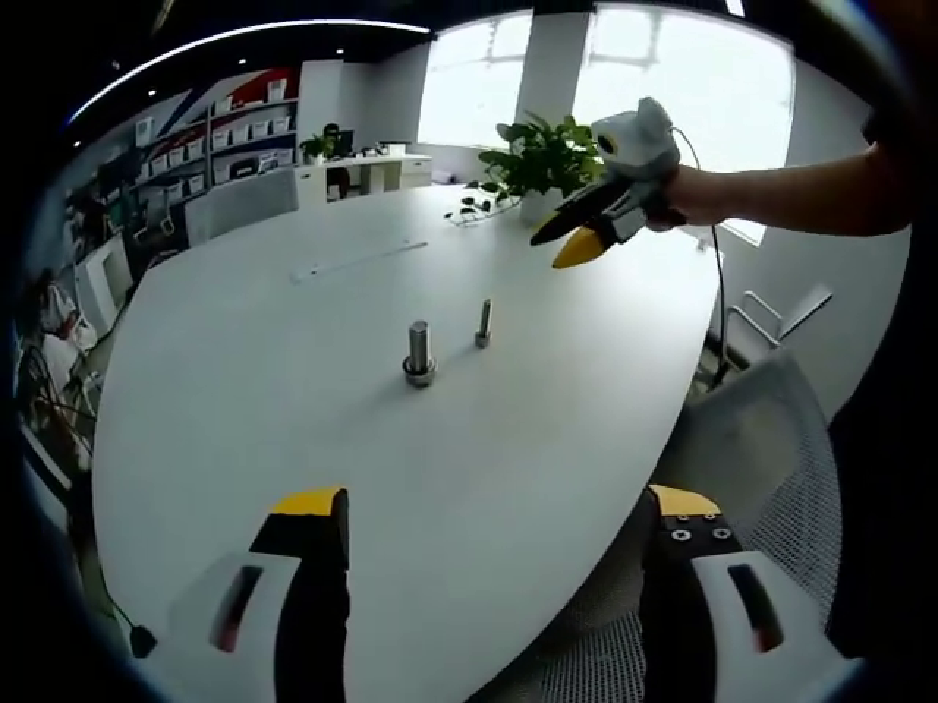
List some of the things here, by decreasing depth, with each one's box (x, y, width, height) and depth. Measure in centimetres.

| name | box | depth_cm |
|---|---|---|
| white desk | [295, 154, 137, 53] | 266.0 |
| green potted plant | [444, 113, 158, 111] | 71.8 |
| silver metal bolt | [475, 299, 17, 50] | 37.5 |
| white desk | [94, 186, 623, 517] | 29.5 |

